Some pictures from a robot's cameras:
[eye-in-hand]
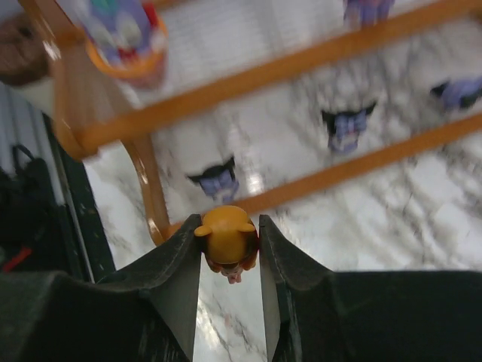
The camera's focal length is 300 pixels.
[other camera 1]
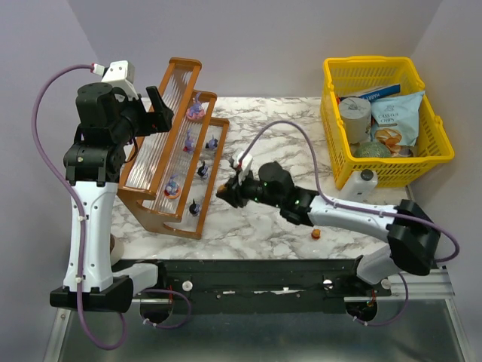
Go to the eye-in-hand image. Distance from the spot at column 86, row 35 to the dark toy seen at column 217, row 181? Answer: Just about 0.155 meters.
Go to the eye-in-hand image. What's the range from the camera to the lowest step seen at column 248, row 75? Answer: That's 0.211 meters.
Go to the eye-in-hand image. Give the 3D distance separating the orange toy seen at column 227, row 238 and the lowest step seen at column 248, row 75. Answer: Somewhere around 0.132 meters.
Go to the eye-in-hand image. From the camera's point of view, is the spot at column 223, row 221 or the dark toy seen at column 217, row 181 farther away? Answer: The dark toy seen at column 217, row 181, by depth.
